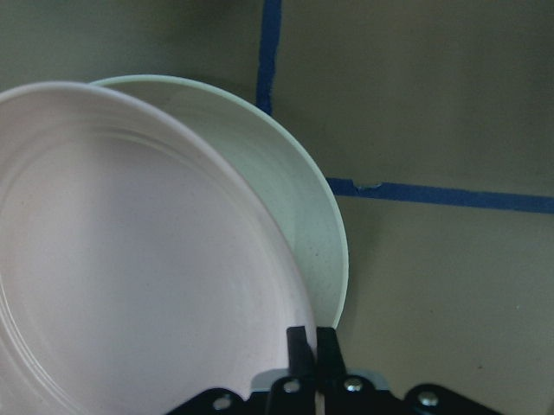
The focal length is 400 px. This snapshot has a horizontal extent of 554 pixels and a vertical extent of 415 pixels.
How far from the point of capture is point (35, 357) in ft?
0.666

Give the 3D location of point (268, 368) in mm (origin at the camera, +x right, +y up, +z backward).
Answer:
(-5, -75, -188)

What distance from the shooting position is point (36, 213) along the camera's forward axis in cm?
18.6

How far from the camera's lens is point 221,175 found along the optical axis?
0.164m

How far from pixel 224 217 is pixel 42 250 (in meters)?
0.091

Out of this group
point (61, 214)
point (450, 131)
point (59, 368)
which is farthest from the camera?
point (450, 131)

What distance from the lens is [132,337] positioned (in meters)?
0.194

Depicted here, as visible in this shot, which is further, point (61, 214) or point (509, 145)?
point (509, 145)

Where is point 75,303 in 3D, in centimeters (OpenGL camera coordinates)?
(-9.8, -4.6, -19.4)

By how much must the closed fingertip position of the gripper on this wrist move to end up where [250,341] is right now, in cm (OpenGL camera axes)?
(-2.6, -0.5, -2.7)

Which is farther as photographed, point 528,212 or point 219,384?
point 528,212

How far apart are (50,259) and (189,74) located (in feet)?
0.385

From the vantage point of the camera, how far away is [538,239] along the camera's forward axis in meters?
0.240

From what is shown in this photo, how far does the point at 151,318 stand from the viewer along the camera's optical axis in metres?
0.190

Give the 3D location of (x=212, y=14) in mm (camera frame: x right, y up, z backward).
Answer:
(-35, 103, -212)

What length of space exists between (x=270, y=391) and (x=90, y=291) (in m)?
0.117

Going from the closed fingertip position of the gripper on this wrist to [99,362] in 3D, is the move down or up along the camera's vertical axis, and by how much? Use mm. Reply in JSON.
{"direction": "down", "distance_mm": 20}

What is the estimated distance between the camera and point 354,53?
0.710 feet

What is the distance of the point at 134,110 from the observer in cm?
15.5

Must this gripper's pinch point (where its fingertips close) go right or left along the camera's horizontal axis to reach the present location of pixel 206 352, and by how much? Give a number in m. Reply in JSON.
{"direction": "left", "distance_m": 0.047}

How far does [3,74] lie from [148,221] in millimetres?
130

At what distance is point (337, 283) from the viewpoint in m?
0.218

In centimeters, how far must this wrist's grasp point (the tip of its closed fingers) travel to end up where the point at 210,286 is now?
5.4

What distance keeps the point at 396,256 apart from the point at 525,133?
100mm

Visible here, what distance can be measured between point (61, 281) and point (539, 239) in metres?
0.265

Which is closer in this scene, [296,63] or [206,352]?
[206,352]

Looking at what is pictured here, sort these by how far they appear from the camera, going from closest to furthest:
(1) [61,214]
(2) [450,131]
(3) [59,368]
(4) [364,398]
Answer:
(4) [364,398] → (1) [61,214] → (3) [59,368] → (2) [450,131]
